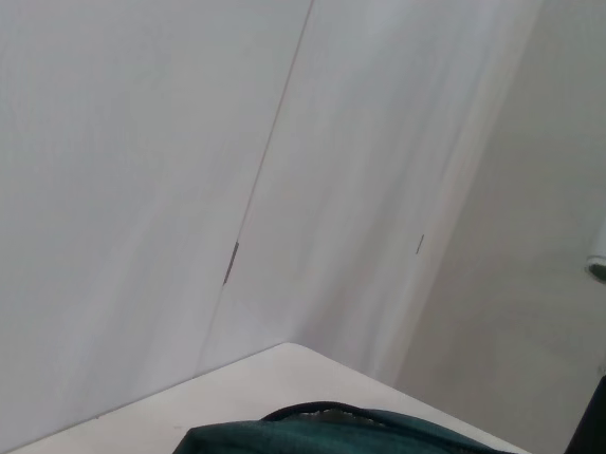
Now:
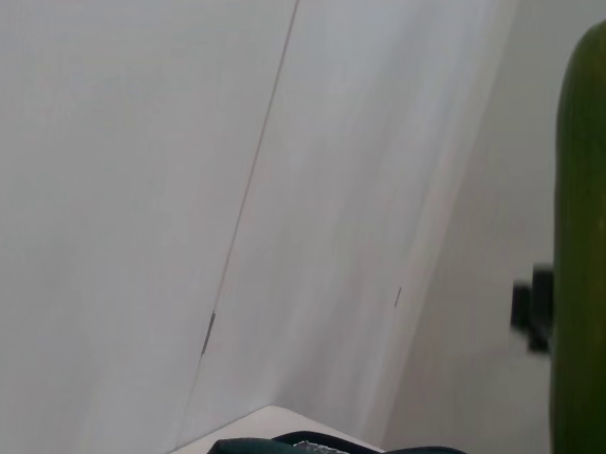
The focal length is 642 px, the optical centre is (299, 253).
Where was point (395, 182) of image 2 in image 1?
[426, 122]
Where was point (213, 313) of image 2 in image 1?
[236, 243]
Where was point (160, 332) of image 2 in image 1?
[183, 257]
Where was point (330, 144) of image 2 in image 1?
[364, 74]
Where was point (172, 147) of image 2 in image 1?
[202, 60]
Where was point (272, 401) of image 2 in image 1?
[289, 338]
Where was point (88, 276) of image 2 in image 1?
[112, 191]
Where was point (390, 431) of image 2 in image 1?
[402, 378]
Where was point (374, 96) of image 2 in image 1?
[412, 26]
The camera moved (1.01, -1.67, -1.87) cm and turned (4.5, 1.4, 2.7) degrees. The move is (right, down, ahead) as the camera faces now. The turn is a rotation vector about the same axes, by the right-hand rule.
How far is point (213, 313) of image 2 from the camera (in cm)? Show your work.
Match in image 1: (236, 243)
Lens distortion: small
Corrected for the turn = (236, 243) rotated by (-4.5, -1.4, -2.7) degrees = (221, 297)
Shift in y = 297 - 313 = -16 px
Pixels from centre = 297 - 253 = 44 px
Depth = (focal length * move down - pixels from centre * move ahead) / shift = (642 * (-1.67) - 44 * (-1.87)) / (-16) = (-1072.14 - (-82.28)) / (-16) = -989.86 / (-16) = 61.9 cm
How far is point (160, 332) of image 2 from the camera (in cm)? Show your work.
Match in image 1: (183, 257)
Lens distortion: small
Corrected for the turn = (183, 257) rotated by (-4.5, -1.4, -2.7) degrees = (168, 314)
Shift in y = 314 - 332 = -18 px
Pixels from centre = 314 - 253 = 61 px
Depth = (focal length * move down - pixels from centre * move ahead) / shift = (642 * (-1.67) - 61 * (-1.87)) / (-18) = (-1072.14 - (-114.07)) / (-18) = -958.07 / (-18) = 53.2 cm
